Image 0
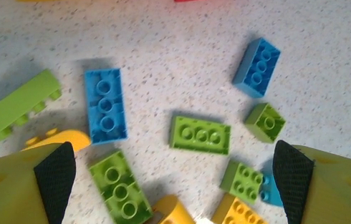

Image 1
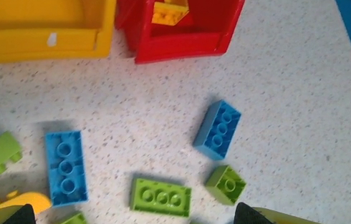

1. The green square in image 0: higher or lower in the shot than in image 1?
Higher.
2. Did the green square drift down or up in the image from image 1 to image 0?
Up.
